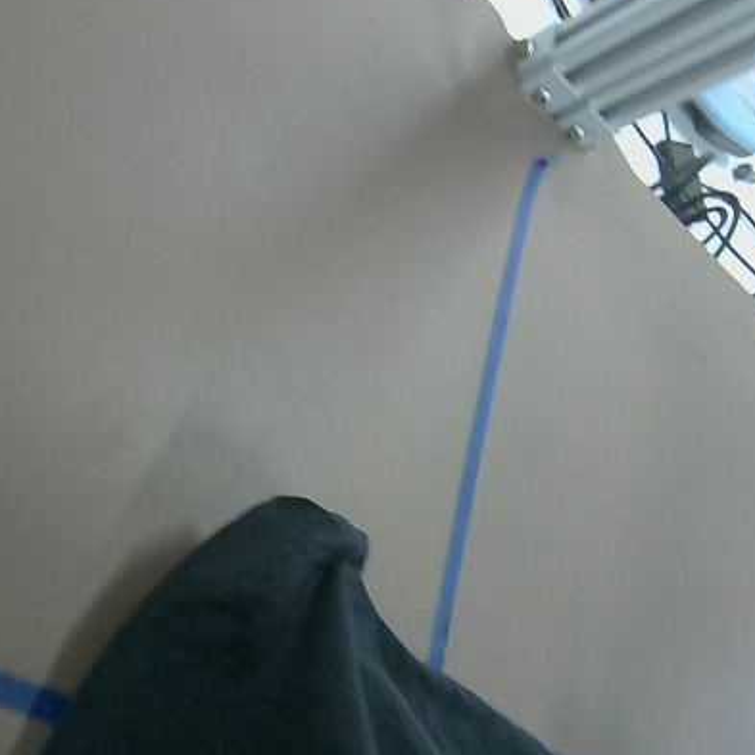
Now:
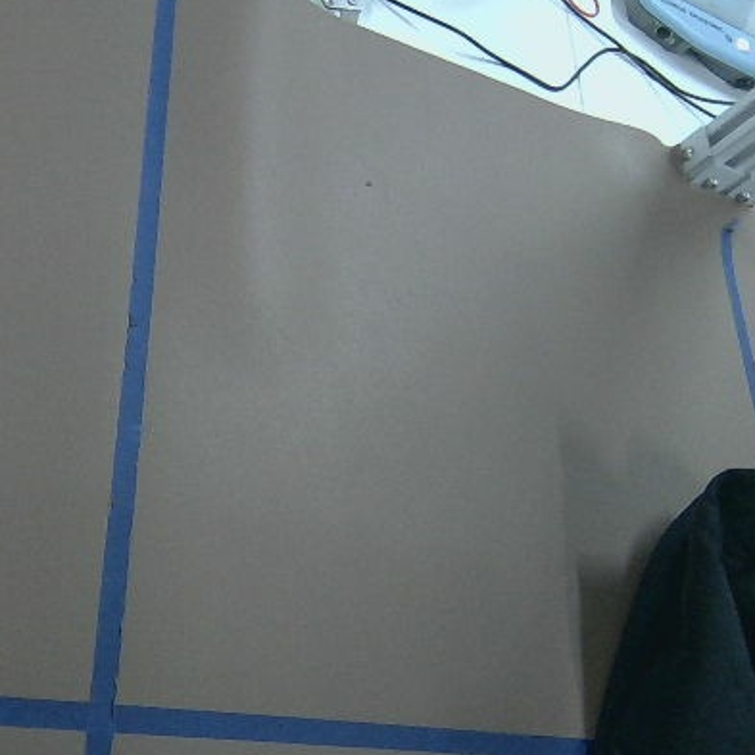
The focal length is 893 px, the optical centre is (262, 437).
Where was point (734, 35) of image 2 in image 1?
hidden
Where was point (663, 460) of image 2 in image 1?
[329, 376]
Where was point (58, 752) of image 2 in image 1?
out of view
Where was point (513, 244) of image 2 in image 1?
[244, 35]
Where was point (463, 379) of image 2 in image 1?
[76, 154]
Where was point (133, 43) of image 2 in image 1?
out of view
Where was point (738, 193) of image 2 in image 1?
[571, 124]
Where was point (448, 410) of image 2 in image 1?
[29, 180]
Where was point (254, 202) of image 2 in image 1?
out of view
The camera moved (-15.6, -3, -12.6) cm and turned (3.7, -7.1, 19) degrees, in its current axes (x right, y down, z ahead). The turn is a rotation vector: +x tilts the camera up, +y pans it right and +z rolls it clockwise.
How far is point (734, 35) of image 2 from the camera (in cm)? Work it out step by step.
Match in image 1: hidden, so can't triangulate
Estimated depth ≈ 89.1 cm
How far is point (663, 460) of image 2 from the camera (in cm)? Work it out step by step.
Match in image 1: (329, 376)
Lens distortion: small
Corrected for the turn = (329, 376) rotated by (-3.7, 7.1, -19) degrees = (425, 395)
Parallax in x = 425 - 663 = -238 px
Pixels from centre = 425 - 262 = 163 px
Depth = (focal length × move right - pixels from centre × move ahead) / parallax = (893 × (-15.6) - 163 × (-12.6)) / (-238) = (-13930.8 - (-2053.8)) / (-238) = -11877 / (-238) = 49.9 cm
